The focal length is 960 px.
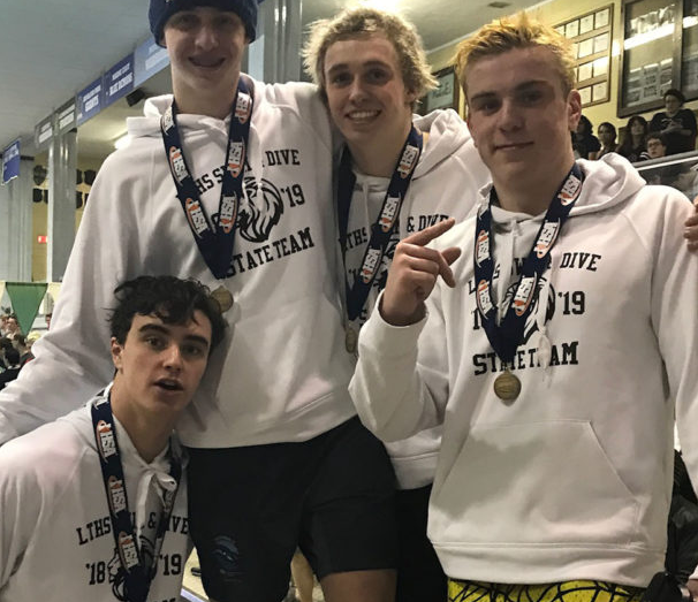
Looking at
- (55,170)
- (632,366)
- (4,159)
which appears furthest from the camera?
(4,159)

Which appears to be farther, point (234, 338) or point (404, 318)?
point (234, 338)

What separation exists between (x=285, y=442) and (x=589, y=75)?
10588 millimetres

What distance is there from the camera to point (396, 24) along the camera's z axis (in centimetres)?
220

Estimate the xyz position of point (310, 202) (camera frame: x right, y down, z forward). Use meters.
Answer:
(-0.09, -0.23, 2.19)

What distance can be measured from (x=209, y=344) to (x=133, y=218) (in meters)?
0.38

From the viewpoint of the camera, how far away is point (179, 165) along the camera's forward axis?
7.17ft

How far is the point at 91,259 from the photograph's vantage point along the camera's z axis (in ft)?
7.46

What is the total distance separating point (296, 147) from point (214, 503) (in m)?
0.84

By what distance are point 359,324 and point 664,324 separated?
72 centimetres

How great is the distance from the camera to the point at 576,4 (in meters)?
11.9

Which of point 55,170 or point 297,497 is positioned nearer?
point 297,497

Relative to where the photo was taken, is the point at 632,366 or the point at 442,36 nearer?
the point at 632,366

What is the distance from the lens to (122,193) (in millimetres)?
2230

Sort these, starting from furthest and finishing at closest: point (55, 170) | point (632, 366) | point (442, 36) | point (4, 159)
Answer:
point (4, 159), point (55, 170), point (442, 36), point (632, 366)

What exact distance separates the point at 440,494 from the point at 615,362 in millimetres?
418

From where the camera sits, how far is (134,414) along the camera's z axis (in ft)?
7.11

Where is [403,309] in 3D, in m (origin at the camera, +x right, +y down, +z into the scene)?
(0.09, 0.01, 1.68)

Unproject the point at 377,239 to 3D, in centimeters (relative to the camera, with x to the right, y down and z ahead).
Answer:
(6, -13, 212)

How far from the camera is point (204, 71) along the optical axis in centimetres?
224

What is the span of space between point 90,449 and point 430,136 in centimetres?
107

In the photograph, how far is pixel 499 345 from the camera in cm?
174

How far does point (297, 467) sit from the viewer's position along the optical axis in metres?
2.09
